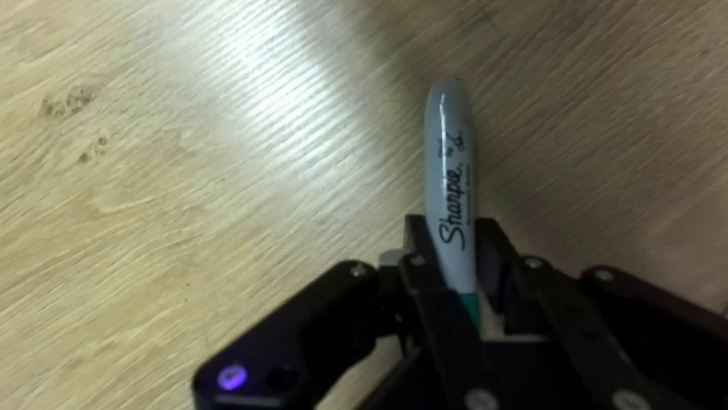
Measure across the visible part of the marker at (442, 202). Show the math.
True size ≈ 1.8 cm
Edges: (425, 203), (473, 201)
Apparent size = √((473 - 425)² + (203 - 201)²) = 48 px
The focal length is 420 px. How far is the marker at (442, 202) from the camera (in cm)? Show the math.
Distance from the camera = focal length · true size / apparent size = 420 · 1.8 / 48 = 15.8 cm
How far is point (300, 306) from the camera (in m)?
0.104
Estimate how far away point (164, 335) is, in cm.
19.6
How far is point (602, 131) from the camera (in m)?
0.193
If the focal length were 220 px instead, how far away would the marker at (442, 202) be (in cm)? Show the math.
Distance from the camera = focal length · true size / apparent size = 220 · 1.8 / 48 = 8.2 cm
